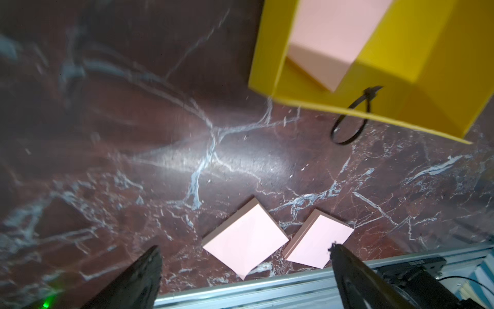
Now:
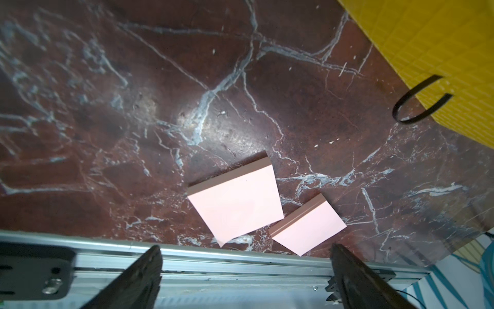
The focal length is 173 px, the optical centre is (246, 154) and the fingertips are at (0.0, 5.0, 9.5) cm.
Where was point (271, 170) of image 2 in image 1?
[259, 207]
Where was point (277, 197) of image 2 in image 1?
[273, 225]
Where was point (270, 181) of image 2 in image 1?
[262, 216]
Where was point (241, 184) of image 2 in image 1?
[240, 225]
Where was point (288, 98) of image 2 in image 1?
[252, 154]
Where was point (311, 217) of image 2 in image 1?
[314, 231]
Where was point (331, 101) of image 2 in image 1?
[286, 143]
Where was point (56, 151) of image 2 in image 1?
[110, 243]
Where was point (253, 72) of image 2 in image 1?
[220, 150]
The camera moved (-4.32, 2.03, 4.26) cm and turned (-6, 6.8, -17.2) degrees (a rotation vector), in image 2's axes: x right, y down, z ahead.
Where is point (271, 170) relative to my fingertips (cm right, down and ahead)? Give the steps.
In image 1: (259, 207)
Lens distortion: small
Without the rotation = (259, 207) rotated by (6, -6.8, 17.2) degrees = (225, 187)
Shift in x = 225 - 271 = -46 px
Pixels from centre = 225 - 246 = -21 px
Depth = (focal length * move right - pixels from centre * move ahead) / shift = (173 * (-4.32) - (-21) * 4.26) / (-46) = (-747.36 - (-89.46)) / (-46) = -657.9 / (-46) = 14.3 cm
Right of the camera = (x - centre x) * depth / focal length = (271 - 246) * 14.3 / 173 = 2.1 cm
Down from the camera = (y - centre y) * depth / focal length = (170 - 154) * 14.3 / 173 = 1.3 cm
From the fingertips = (right, down, depth) - fingertips = (2.1, 1.3, 14.3) - (0.0, 5.0, 9.5) = (2.1, -3.7, 4.8) cm
Between the fingers? no
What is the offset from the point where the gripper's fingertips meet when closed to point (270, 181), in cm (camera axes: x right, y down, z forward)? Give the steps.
In image 1: (262, 216)
Lens distortion: small
Without the rotation = (262, 216) rotated by (6, -6.8, 17.2) degrees = (226, 195)
Shift in x = 226 - 270 = -44 px
Pixels from centre = 226 - 246 = -20 px
Depth = (focal length * move right - pixels from centre * move ahead) / shift = (173 * (-4.32) - (-20) * 4.26) / (-44) = (-747.36 - (-85.2)) / (-44) = -662.16 / (-44) = 15.0 cm
Right of the camera = (x - centre x) * depth / focal length = (270 - 246) * 15.0 / 173 = 2.1 cm
Down from the camera = (y - centre y) * depth / focal length = (181 - 154) * 15.0 / 173 = 2.3 cm
From the fingertips = (right, down, depth) - fingertips = (2.1, 2.3, 15.0) - (0.0, 5.0, 9.5) = (2.1, -2.7, 5.5) cm
Between the fingers? no
